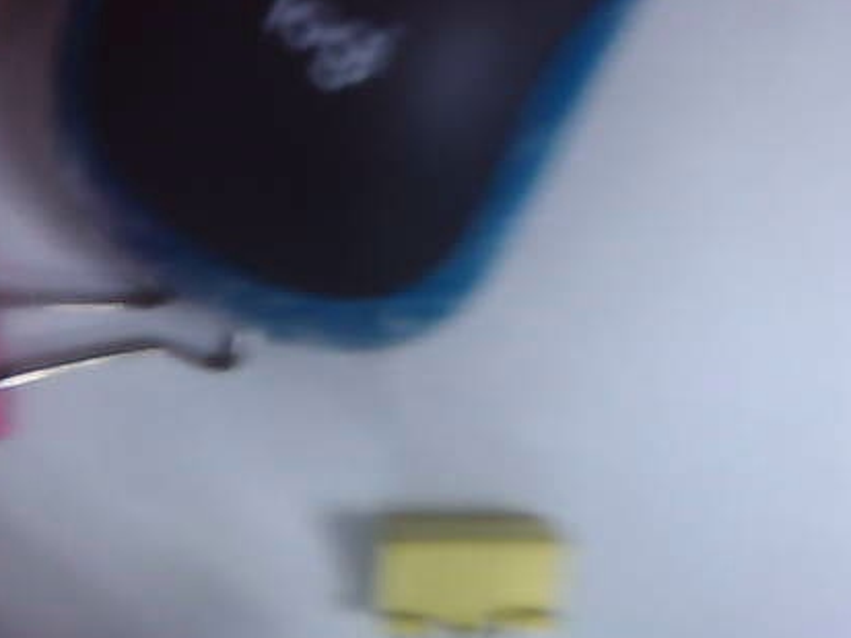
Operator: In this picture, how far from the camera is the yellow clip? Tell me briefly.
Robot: About 13 cm.
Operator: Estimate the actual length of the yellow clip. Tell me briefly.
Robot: My estimate is 3 cm.
